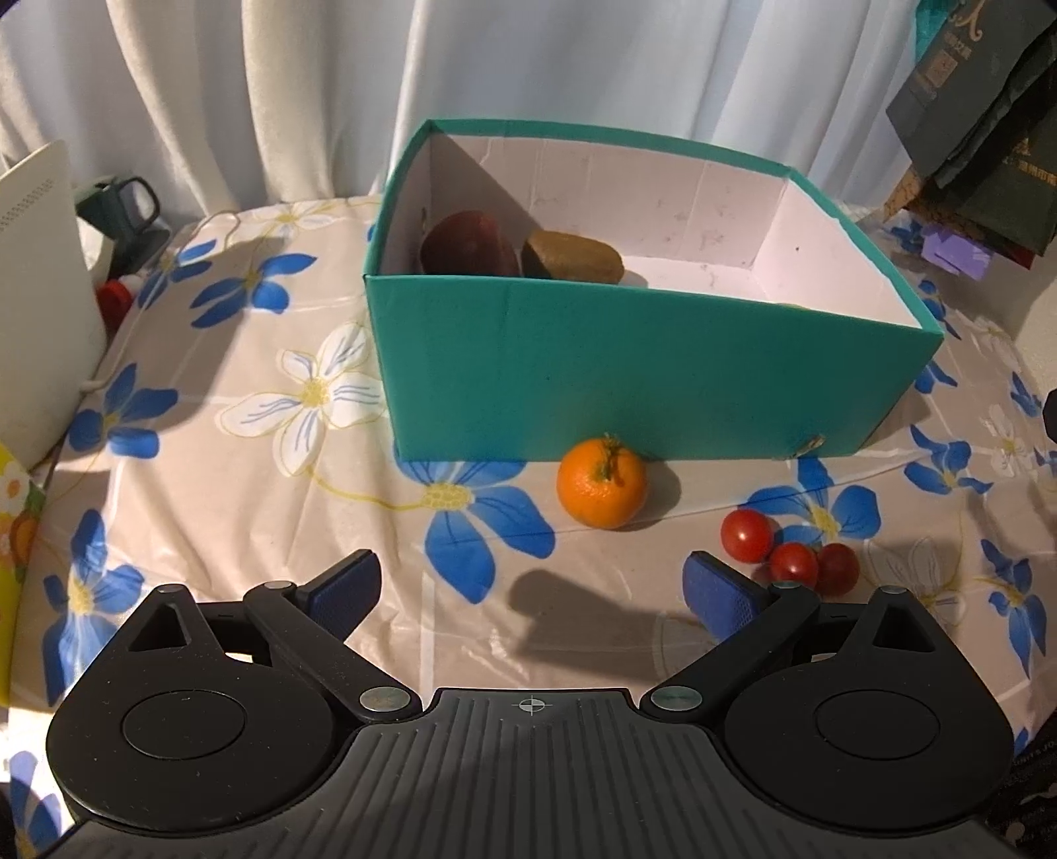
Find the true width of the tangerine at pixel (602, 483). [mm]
~41 mm
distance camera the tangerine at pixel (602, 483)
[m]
~0.205 m
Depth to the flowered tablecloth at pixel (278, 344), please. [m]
~0.286 m
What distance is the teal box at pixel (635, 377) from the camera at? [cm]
~20.1 cm
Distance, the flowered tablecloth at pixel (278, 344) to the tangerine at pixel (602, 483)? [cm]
~22.3 cm
